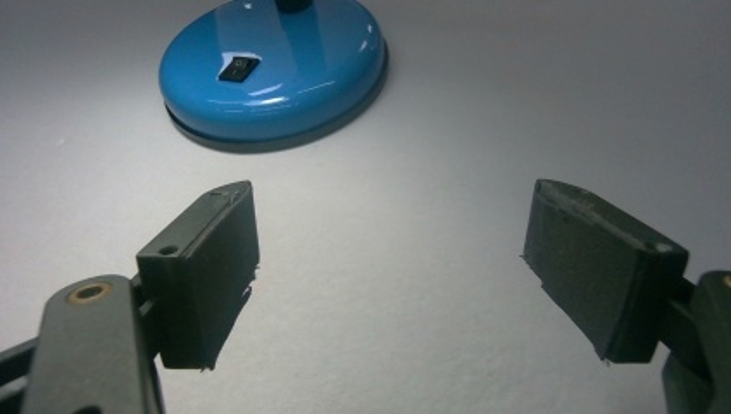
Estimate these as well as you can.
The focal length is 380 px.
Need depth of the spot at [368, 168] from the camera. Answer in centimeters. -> ~19.1 centimeters
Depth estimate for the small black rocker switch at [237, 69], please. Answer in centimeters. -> ~20.7 centimeters
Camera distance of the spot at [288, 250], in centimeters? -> ~16.6 centimeters
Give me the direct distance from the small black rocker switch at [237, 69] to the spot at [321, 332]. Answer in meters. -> ~0.150 meters
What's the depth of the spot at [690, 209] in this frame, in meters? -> ~0.160 meters
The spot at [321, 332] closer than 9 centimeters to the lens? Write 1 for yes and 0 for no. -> 0
